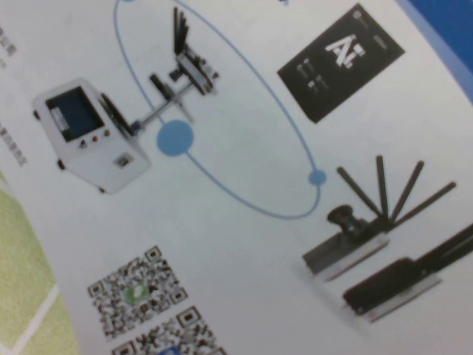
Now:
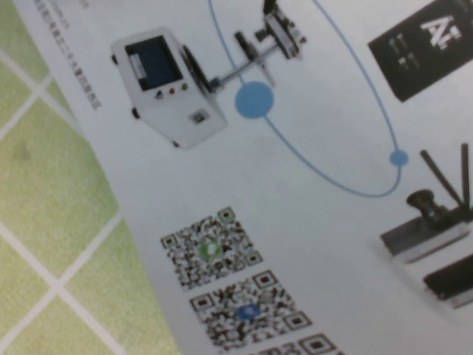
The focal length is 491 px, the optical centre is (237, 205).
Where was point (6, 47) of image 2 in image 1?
out of view
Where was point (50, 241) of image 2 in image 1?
[0, 312]
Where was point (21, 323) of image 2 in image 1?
out of view
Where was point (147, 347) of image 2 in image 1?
out of view
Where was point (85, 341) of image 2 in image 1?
out of view
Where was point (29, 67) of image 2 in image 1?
out of view
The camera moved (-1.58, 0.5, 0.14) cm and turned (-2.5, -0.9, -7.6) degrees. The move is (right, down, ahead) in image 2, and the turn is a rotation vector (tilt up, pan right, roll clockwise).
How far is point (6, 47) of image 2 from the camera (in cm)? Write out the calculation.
In image 1: out of view, so can't triangulate
Depth ≈ 16.1 cm
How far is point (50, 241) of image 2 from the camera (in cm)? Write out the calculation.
In image 1: (0, 312)
Lens distortion: small
Without the rotation = (0, 312) rotated by (2.5, 0.9, 7.6) degrees = (1, 258)
Disparity in x = 1 - 50 = -49 px
Pixels from centre = 1 - 237 = -236 px
Depth = (focal length * move right - pixels from centre * move ahead) / disparity = (491 * (-1.58) - (-236) * 0.14) / (-49) = (-775.78 - (-33.04)) / (-49) = -742.74 / (-49) = 15.2 cm
